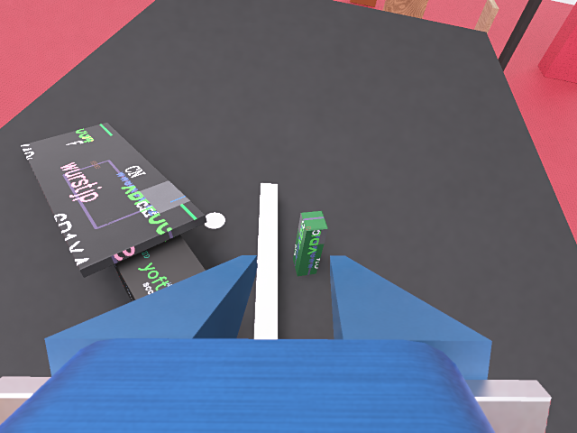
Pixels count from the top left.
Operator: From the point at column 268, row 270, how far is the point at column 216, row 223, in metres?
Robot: around 0.077 meters
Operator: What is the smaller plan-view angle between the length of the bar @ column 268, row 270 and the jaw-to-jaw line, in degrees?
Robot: around 86 degrees
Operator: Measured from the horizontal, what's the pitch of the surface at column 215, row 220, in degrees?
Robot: around 0 degrees
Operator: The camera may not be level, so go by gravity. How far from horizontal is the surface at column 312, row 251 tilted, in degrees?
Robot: around 90 degrees
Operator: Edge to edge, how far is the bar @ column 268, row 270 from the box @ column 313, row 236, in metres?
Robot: around 0.014 meters
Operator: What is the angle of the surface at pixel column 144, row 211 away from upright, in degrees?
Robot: around 74 degrees
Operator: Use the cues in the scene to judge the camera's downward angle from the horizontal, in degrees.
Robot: around 49 degrees
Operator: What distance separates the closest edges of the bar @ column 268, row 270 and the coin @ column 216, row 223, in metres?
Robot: around 0.029 meters
